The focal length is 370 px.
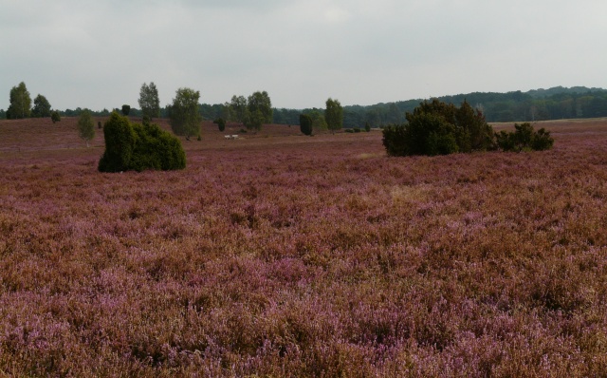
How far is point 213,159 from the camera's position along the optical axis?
3209cm

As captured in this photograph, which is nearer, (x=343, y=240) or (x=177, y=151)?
(x=343, y=240)

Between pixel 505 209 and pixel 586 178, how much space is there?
20.2ft

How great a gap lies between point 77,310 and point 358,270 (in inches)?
131

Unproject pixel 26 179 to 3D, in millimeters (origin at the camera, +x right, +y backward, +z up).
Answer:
(-13181, -17438, 428)

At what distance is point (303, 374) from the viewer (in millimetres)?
2678

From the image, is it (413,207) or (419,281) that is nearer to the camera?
(419,281)

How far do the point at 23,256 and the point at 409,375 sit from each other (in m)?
5.84

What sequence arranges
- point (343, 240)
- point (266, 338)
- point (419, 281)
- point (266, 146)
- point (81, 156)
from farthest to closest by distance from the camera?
point (266, 146) > point (81, 156) > point (343, 240) > point (419, 281) > point (266, 338)

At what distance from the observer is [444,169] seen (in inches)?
629

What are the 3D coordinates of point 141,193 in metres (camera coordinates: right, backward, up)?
(-5.38, -12.20, -0.14)

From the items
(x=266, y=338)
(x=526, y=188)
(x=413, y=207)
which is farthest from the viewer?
(x=526, y=188)

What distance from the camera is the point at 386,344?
314 centimetres

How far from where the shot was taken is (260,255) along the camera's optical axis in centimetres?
564

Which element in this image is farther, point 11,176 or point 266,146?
point 266,146

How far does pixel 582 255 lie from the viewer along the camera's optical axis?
5027 mm

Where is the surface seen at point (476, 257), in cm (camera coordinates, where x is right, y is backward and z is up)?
(243, -515, -96)

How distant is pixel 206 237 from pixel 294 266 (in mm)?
2366

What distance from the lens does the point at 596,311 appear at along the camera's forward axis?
137 inches

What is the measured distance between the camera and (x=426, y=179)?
13570 mm

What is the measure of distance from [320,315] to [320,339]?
1.06ft

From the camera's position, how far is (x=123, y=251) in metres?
5.80

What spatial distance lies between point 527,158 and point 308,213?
15512 millimetres
